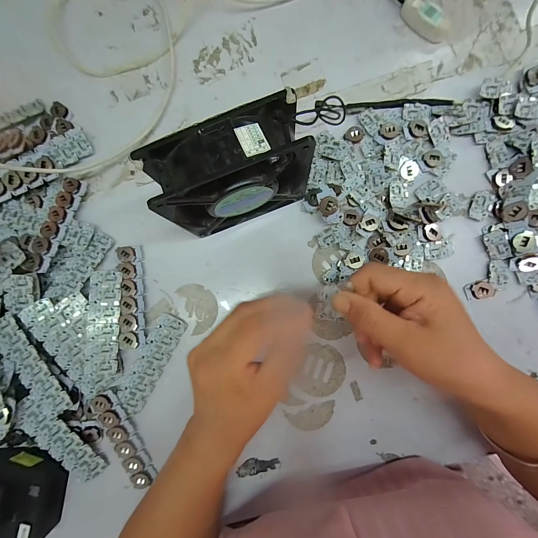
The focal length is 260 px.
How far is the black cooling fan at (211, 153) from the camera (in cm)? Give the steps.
Opposite edges: (147, 203), (314, 138)
Real size ≈ 15.5 cm
Size in the image = √((314 - 147)² + (203 - 138)²) = 179 px
Depth = focal length × real size / size in the image = 260 × 15.5 / 179 = 22.5 cm
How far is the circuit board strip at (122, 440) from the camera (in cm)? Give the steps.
Opposite edges: (99, 394), (150, 484)
Real size ≈ 10.7 cm
Size in the image = √((150 - 99)² + (484 - 394)²) = 103 px
Depth = focal length × real size / size in the image = 260 × 10.7 / 103 = 27.0 cm
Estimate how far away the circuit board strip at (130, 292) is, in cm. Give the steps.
Opposite edges: (129, 246), (133, 349)
Real size ≈ 11.0 cm
Size in the image = √((133 - 129)² + (349 - 246)²) = 103 px
Depth = focal length × real size / size in the image = 260 × 11.0 / 103 = 27.8 cm
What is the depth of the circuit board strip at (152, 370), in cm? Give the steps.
Opposite edges: (176, 316), (124, 409)
Real size ≈ 11.2 cm
Size in the image = √((176 - 124)² + (409 - 316)²) = 107 px
Depth = focal length × real size / size in the image = 260 × 11.2 / 107 = 27.2 cm
